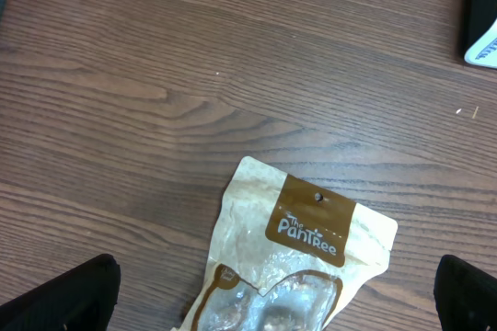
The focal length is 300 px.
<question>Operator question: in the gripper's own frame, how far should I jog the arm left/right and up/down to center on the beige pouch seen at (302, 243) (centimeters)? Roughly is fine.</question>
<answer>right: 2 cm, then down: 9 cm</answer>
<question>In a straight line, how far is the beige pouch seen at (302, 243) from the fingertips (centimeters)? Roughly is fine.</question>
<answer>about 16 cm</answer>
